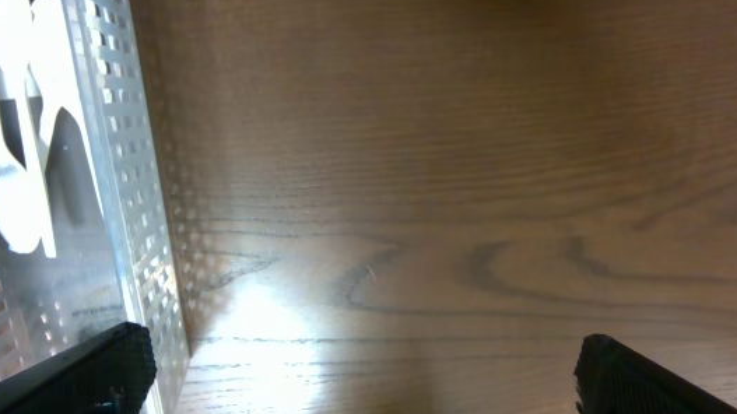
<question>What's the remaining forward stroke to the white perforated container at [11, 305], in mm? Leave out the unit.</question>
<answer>162</answer>
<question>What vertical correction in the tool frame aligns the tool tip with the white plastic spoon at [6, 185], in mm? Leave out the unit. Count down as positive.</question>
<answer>33</answer>
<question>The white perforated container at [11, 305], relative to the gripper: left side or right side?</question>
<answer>left</answer>
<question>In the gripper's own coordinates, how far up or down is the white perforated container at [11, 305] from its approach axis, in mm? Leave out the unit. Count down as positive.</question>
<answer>113</answer>
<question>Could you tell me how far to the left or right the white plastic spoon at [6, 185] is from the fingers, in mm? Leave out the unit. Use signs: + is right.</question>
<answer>-211</answer>
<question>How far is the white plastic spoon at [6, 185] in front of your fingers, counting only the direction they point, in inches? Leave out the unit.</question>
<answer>6.8</answer>
